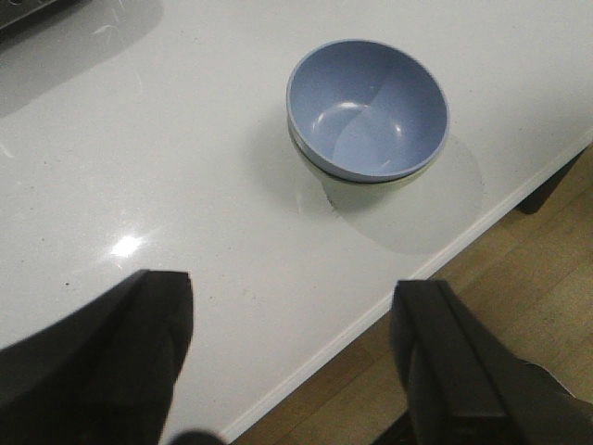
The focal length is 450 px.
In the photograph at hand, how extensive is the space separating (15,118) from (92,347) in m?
0.475

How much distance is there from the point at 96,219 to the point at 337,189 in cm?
21.6

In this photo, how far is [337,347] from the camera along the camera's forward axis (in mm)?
351

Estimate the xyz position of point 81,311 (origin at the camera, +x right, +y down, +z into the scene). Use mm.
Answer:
(-42, 21, 89)

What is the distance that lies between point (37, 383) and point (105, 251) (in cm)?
35.0

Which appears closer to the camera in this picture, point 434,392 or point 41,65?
point 434,392

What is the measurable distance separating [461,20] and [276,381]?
16.10 inches

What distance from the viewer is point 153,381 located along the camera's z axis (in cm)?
8.2

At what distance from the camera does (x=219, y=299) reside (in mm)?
370

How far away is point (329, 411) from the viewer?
1096mm

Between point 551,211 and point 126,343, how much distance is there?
1.366 meters

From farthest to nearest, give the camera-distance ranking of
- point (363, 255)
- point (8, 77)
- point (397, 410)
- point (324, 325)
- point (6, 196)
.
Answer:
point (397, 410) > point (8, 77) > point (6, 196) > point (363, 255) > point (324, 325)

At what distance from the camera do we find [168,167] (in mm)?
429

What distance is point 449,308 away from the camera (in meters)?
0.097

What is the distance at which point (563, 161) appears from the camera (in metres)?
0.412

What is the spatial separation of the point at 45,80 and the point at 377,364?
3.147 ft

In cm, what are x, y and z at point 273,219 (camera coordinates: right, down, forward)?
(-2.1, 1.5, 39.9)

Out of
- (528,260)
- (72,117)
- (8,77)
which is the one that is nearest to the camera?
(72,117)

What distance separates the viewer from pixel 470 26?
487mm

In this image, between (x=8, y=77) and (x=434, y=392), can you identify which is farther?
(x=8, y=77)

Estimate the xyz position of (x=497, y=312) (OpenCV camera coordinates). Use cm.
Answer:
(49.7, 27.6, 113.8)

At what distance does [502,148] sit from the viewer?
419mm

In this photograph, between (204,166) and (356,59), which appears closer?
(356,59)
